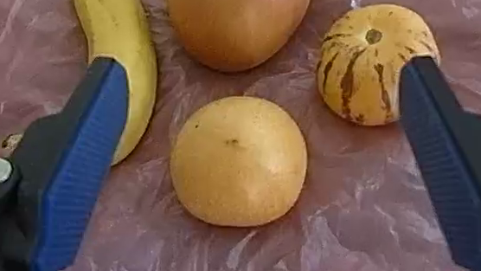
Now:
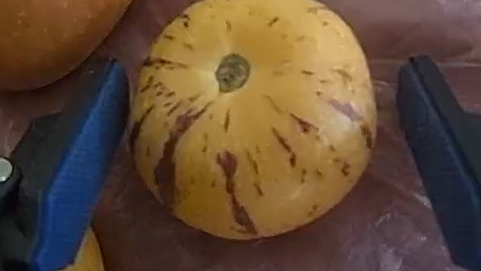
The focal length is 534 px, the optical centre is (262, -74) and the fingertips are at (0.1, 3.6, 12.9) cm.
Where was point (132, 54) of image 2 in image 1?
[296, 50]
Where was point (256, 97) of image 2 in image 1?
[387, 43]
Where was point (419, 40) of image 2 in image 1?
[452, 33]
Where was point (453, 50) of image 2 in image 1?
[472, 36]
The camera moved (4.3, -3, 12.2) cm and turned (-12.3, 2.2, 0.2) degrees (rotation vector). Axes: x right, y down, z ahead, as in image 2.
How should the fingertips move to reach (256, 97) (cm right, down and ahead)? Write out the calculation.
In image 1: (387, 43)
Lens distortion: small
With the camera's turn undone = (387, 43) rotated by (12.3, -2.2, -0.2) degrees = (363, -74)
Parallax in y = -74 - 97 = -171 px
Pixels from centre = -74 - (-74) = 0 px
Depth = (focal length * move down - pixels from centre * move ahead) / parallax = (534 * (-3) - 0 * 12.2) / (-171) = (-1602 - 0) / (-171) = -1602 / (-171) = 9.4 cm
Right of the camera = (x - centre x) * depth / focal length = (256 - 262) * 9.4 / 534 = -0.1 cm
Down from the camera = (y - centre y) * depth / focal length = (97 - (-74)) * 9.4 / 534 = 3.0 cm
From the fingertips = (right, down, depth) - fingertips = (-0.1, 3.0, 9.4) - (0.1, 3.6, 12.9) = (-0.2, -0.6, -3.5) cm
Is that point where the fingertips would close? maybe
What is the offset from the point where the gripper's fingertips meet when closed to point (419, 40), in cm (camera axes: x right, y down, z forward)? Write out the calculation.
In image 1: (452, 33)
Lens distortion: large, but it has little effect on this depth
With the camera's turn undone = (452, 33) rotated by (12.3, -2.2, -0.2) degrees = (426, -84)
Parallax in y = -84 - 40 = -124 px
Pixels from centre = -84 - (-74) = -10 px
Depth = (focal length * move down - pixels from centre * move ahead) / parallax = (534 * (-3) - (-10) * 12.2) / (-124) = (-1602 - (-122)) / (-124) = -1480 / (-124) = 11.9 cm
Right of the camera ~ 3.7 cm
Down from the camera ~ 2.6 cm
From the fingertips = (right, down, depth) - fingertips = (3.7, 2.6, 11.9) - (0.1, 3.6, 12.9) = (3.6, -1.0, -1.0) cm
Is that point where the fingertips would close? maybe
